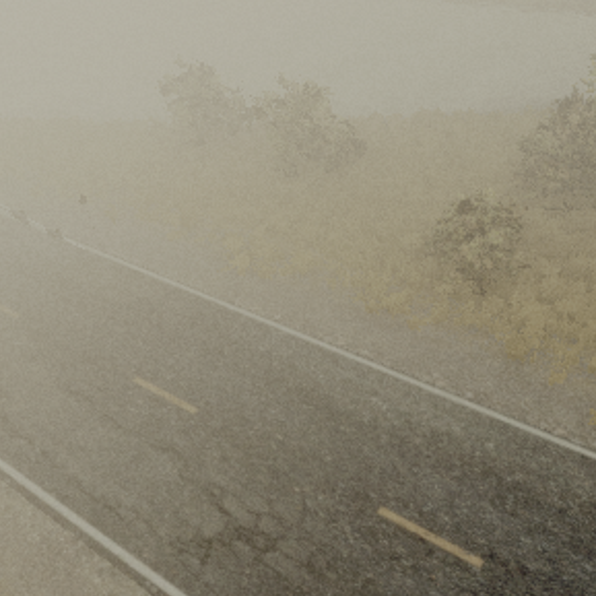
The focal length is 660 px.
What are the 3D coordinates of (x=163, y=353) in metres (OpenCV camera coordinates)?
(-3.50, 1.54, 17.37)

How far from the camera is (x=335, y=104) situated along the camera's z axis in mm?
31355

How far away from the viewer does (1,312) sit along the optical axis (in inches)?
783

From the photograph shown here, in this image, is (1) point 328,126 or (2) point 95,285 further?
(1) point 328,126

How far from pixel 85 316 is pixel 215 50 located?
82.2ft

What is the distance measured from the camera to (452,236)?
17.5 metres

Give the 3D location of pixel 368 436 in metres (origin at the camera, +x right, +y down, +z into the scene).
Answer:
(1.54, 3.06, 14.12)

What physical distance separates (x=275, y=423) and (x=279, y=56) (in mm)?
27506

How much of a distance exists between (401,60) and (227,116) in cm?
1154

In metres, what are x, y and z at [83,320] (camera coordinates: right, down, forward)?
(-6.06, 0.76, 19.03)

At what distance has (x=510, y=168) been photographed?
23.1 meters

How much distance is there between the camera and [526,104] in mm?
28587

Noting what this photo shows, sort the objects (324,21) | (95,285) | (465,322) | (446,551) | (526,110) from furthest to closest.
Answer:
(324,21) → (526,110) → (95,285) → (465,322) → (446,551)

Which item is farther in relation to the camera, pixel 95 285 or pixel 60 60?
pixel 60 60

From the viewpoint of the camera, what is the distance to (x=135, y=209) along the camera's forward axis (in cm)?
2481

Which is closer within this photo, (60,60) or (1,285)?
(1,285)

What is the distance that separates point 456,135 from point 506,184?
4.77 meters

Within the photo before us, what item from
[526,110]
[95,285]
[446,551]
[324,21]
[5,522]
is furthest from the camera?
[324,21]

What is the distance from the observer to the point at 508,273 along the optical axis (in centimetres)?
1894

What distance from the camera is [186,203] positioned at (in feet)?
80.6
